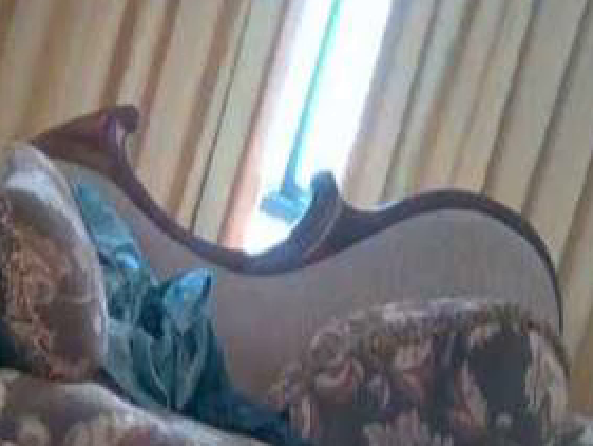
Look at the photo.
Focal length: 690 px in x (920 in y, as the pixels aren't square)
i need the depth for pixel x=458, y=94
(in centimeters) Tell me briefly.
Pixel x=458, y=94 appears at a camera distance of 276 cm.
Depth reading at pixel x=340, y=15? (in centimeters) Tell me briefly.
The camera depth at pixel x=340, y=15 is 272 cm.
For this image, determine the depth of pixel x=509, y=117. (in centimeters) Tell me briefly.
Measured from the camera, pixel x=509, y=117 is 282 cm away.
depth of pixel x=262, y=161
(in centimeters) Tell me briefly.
The camera's distance to pixel x=262, y=161 comes out to 246 cm.
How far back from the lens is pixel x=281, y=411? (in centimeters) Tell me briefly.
Looking through the camera, pixel x=281, y=411 is about 158 cm away.
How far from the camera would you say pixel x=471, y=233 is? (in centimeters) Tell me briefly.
Measured from the camera, pixel x=471, y=233 is 216 cm away.
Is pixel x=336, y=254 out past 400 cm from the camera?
No.
